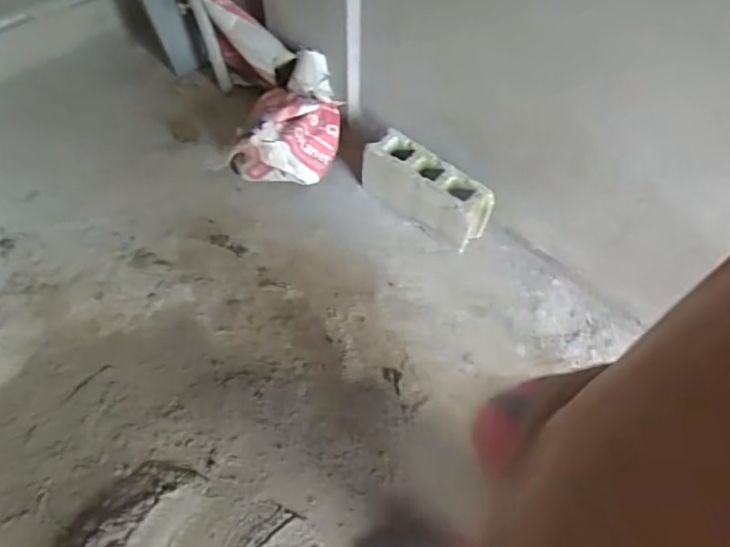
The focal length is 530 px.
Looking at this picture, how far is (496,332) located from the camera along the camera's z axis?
4.863 feet

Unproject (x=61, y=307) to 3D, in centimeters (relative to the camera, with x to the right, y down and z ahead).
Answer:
(-83.7, 9.4, 145.7)

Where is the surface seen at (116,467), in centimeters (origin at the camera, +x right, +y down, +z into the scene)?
(-57.8, 45.2, 123.8)

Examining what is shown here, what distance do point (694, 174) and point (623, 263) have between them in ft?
1.103

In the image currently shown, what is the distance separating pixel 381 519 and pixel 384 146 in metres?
0.991

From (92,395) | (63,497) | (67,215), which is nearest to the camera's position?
(63,497)

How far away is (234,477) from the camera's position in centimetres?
123.4

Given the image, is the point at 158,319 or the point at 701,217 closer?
the point at 701,217

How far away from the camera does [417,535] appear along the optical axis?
1204 mm

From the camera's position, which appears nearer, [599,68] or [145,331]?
[599,68]

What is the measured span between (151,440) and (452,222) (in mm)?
959

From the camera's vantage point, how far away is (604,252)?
4.586ft

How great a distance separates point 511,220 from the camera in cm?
161.6

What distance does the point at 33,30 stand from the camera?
1.478 meters

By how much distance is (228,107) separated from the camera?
1874 mm

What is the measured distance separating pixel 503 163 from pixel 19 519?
150.3 centimetres

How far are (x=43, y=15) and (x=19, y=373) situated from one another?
39.16 inches

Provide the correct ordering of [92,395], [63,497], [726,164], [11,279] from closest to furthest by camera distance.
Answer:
[726,164]
[63,497]
[92,395]
[11,279]

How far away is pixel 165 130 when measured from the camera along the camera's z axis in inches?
69.18

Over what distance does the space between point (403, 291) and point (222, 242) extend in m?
0.557

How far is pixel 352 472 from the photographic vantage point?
1259 millimetres

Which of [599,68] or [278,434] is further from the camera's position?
[278,434]

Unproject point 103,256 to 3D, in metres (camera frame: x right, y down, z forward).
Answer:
(-0.765, -0.050, 1.541)
